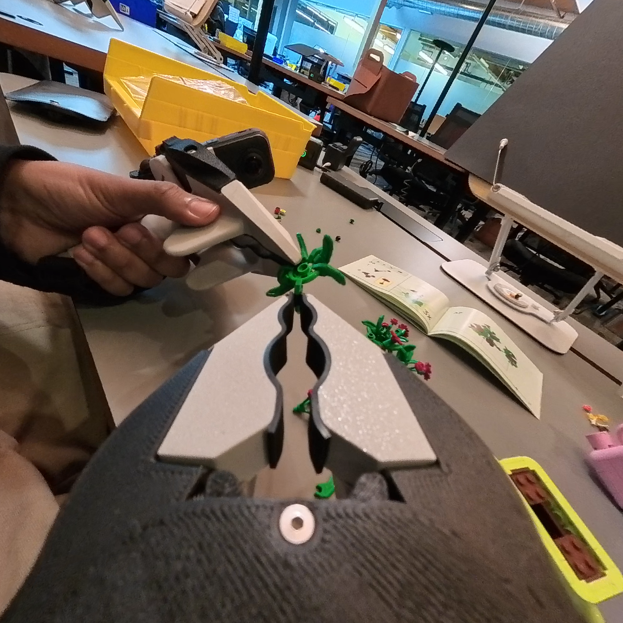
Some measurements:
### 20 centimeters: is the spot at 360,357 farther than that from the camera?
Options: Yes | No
No

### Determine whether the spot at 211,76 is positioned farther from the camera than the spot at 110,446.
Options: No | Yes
Yes

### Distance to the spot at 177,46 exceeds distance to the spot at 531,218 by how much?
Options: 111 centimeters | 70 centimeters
70 centimeters

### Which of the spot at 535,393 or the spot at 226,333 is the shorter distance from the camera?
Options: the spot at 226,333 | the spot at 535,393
the spot at 226,333

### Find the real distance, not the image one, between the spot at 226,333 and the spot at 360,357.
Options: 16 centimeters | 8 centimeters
16 centimeters

